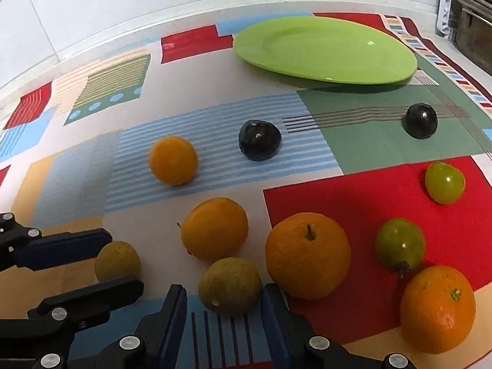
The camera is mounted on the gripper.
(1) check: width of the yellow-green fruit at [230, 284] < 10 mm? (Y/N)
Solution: N
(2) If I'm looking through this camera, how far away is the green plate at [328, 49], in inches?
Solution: The green plate at [328, 49] is at a depth of 10.3 in.
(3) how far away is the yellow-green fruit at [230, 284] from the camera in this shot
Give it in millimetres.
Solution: Along the camera's viewing axis, the yellow-green fruit at [230, 284] is 111 mm out.
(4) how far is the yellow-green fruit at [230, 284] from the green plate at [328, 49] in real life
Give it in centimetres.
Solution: The green plate at [328, 49] and the yellow-green fruit at [230, 284] sit about 30.0 cm from each other.
